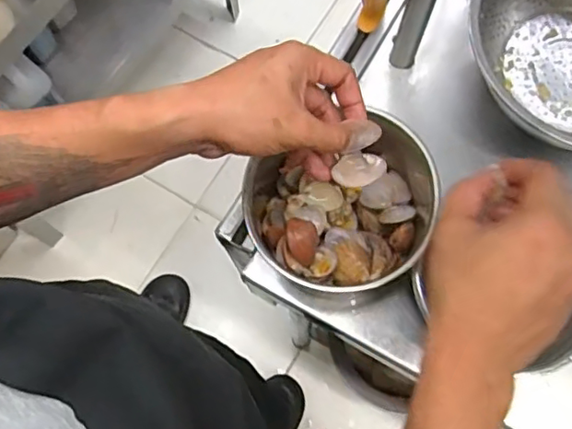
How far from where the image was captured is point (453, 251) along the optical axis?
0.340 m

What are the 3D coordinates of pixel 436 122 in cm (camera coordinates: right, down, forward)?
(15.9, -9.7, 62.6)

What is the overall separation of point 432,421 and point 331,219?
0.814 ft

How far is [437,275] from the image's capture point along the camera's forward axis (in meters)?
0.340

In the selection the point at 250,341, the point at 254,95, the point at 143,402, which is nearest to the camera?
the point at 143,402

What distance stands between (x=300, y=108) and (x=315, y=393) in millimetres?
1110

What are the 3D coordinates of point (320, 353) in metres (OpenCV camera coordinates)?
(0.082, 0.333, 1.417)

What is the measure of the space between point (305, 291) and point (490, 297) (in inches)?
9.99

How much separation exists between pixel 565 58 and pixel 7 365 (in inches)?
22.99

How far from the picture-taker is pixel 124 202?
58.18 inches

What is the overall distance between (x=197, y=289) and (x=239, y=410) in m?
1.062

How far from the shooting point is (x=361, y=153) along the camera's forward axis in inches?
17.18

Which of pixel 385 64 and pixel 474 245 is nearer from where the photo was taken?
pixel 474 245

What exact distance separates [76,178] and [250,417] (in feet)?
0.625

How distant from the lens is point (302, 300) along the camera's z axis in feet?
1.850

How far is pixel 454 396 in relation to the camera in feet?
1.047

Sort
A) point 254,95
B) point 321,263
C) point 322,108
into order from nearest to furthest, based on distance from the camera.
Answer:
point 254,95 < point 322,108 < point 321,263

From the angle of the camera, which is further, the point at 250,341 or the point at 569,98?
the point at 250,341

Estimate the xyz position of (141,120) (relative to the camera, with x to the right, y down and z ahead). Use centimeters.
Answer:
(-8.8, -5.7, 35.7)

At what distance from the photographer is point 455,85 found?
2.015ft

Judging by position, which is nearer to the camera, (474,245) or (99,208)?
(474,245)

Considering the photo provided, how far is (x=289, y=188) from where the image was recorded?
558 millimetres

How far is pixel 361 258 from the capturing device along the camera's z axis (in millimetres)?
497
